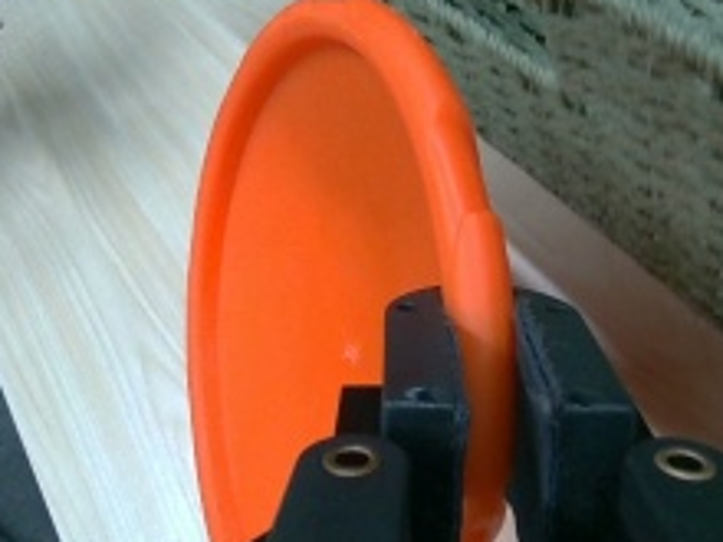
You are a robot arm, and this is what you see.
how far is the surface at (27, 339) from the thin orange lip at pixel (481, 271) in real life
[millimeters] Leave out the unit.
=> 335
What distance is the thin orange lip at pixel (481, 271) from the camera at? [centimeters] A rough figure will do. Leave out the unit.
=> 9
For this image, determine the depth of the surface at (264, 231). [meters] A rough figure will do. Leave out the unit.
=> 0.22
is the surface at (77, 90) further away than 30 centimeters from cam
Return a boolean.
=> True
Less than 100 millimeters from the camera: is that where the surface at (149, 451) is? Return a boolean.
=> False
